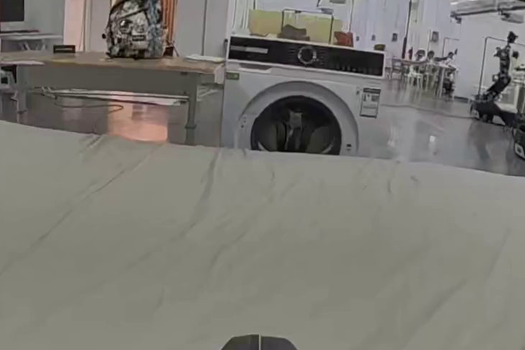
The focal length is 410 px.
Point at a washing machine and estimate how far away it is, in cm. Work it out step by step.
Location: (294, 96)
Opposite edges: (224, 90), (379, 103)
Apparent size = sqrt((379 - 224)^2 + (103 - 90)^2) = 156 px
True size: about 57.8 cm
Depth = focal length * true size / apparent size = 410 * 57.8 / 156 = 151.9 cm
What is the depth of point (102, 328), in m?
0.362
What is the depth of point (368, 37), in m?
7.345
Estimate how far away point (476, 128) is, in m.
5.406
